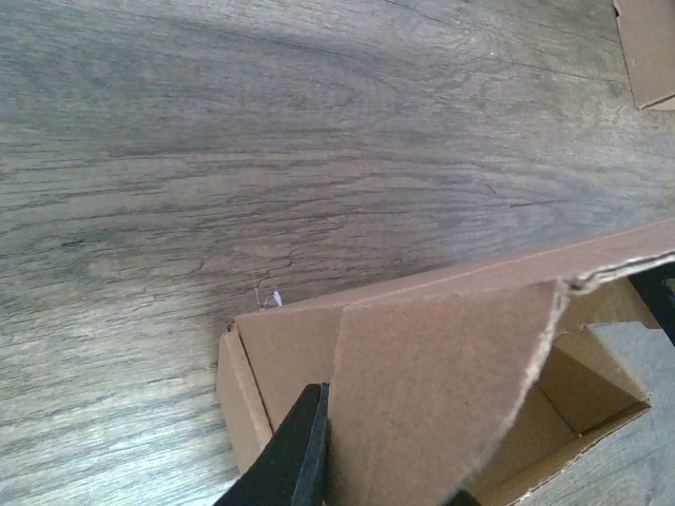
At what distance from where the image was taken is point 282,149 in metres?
0.22

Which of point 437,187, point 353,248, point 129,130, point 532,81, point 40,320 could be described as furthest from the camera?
point 532,81

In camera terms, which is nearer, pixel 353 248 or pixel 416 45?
pixel 353 248

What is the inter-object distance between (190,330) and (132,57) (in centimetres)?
13.1

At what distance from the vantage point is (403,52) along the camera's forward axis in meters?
0.27

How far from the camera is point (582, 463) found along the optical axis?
0.31 m

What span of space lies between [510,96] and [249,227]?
0.766 ft

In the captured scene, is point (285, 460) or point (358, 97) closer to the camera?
point (285, 460)

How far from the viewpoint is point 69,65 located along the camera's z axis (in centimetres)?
17.9

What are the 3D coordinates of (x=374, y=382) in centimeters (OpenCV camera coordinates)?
(0.6, 2.2, 7.4)

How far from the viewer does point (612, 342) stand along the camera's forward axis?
0.34m

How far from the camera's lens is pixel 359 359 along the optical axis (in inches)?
3.12

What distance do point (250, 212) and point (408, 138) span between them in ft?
0.38

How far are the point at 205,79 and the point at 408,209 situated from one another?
0.14m

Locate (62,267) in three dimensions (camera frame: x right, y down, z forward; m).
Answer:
(-0.116, 0.004, 0.170)

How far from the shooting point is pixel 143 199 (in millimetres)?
188

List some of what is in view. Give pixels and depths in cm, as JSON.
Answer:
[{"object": "box", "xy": [431, 368], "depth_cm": 6.4}]

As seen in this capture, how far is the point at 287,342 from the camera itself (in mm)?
126
